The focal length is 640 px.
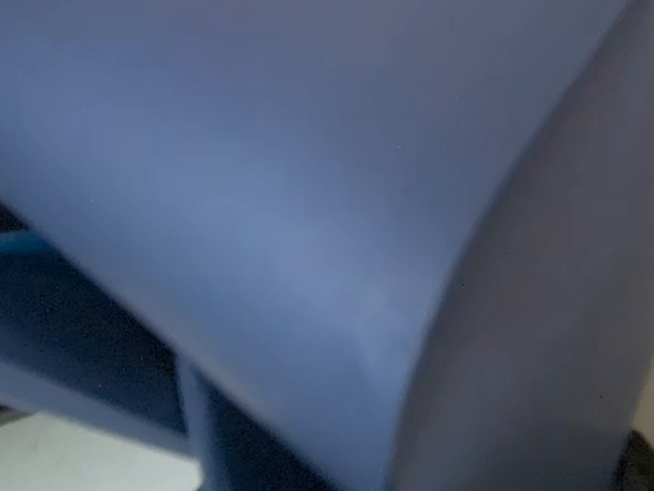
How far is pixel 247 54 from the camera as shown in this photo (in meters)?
0.070

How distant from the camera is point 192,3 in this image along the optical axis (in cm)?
7.5

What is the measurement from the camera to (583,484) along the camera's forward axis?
0.088m

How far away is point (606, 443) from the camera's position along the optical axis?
8.8cm

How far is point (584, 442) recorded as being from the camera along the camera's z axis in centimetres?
8.5

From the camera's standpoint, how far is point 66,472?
5.37 inches

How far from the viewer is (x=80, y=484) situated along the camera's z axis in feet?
0.442
